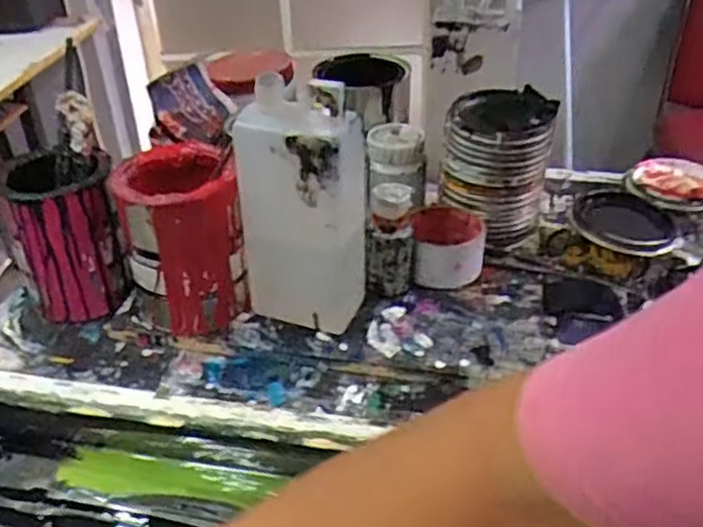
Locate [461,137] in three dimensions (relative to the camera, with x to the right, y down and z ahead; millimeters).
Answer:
(107, -123, 689)

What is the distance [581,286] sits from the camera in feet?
2.257

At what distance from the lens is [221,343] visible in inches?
24.87

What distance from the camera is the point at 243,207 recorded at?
0.587 meters

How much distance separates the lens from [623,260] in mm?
700

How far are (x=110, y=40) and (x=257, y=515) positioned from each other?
6.418 ft

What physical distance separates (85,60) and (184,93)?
144.2 cm

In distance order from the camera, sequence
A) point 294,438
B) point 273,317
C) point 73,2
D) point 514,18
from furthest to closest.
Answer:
point 73,2
point 514,18
point 273,317
point 294,438

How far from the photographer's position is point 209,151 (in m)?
0.635

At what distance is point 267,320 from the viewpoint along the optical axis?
0.646 meters

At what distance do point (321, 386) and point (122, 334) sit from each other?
0.664 feet

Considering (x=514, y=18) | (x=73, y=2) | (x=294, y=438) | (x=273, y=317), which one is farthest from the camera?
(x=73, y=2)

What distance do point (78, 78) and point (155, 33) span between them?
0.290 meters

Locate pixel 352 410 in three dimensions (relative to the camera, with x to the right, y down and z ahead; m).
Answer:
(0.001, 0.122, 0.577)

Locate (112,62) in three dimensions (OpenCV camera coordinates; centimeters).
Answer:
(-69.9, -58.8, 200.5)

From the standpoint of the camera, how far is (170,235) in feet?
1.883

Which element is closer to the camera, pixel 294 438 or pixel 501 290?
pixel 294 438

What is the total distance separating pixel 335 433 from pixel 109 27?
185.7 centimetres

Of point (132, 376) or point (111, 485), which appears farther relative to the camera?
point (132, 376)

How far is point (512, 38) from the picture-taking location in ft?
2.426

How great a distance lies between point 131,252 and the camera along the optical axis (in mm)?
601

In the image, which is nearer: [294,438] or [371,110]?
[294,438]

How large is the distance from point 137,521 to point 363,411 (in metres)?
0.195
